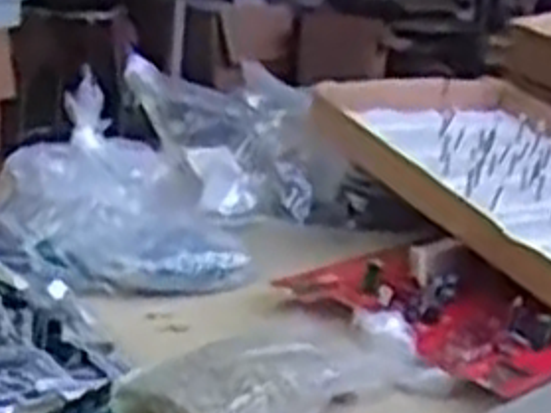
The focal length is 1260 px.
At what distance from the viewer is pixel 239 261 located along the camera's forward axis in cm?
96.7

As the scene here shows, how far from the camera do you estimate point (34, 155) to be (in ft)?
3.173

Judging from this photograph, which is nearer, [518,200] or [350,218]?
[518,200]

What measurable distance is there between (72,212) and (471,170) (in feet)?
1.054

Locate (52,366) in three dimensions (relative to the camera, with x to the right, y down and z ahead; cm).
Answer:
(-13.1, 9.4, 74.1)

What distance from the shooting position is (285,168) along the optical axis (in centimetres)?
104.2

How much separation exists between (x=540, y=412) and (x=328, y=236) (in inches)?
12.95

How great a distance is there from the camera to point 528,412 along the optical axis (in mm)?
805

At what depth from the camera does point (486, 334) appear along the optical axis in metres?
0.859

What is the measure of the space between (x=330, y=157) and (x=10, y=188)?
11.64 inches

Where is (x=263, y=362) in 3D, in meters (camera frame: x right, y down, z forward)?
(-0.007, 0.093, 0.747)

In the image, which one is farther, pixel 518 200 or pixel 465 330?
pixel 518 200

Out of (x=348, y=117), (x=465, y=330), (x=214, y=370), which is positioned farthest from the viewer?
(x=348, y=117)

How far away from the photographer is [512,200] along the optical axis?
0.981m

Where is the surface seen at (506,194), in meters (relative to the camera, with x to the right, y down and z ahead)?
(0.182, -0.009, 0.996)

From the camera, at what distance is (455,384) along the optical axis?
0.823m

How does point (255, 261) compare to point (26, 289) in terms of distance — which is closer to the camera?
point (26, 289)

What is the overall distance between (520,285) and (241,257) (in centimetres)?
21.3

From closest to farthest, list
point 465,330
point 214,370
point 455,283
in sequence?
point 214,370 < point 465,330 < point 455,283

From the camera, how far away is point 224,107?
1135 millimetres

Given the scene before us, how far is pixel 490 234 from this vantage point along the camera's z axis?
91.8 centimetres

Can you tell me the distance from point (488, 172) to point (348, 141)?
0.389ft

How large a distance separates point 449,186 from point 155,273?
24.8 cm
